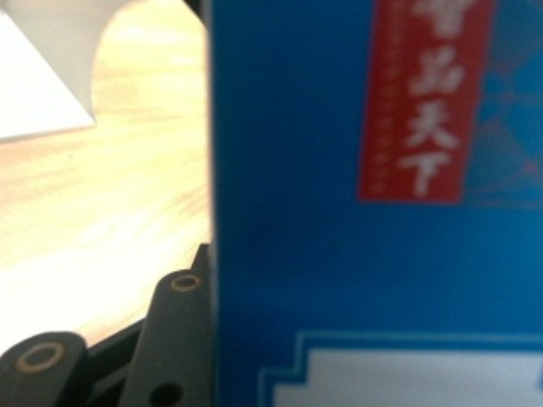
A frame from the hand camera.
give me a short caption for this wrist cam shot A blue package with a red label of white Chinese characters fills the view beside black gripper parts and a wooden surface.
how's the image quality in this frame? It's soft and blurry, with the left side blown out by bright light.
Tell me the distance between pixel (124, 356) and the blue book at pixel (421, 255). 6.2 cm
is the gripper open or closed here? Can't tell, the package blocks most of it.
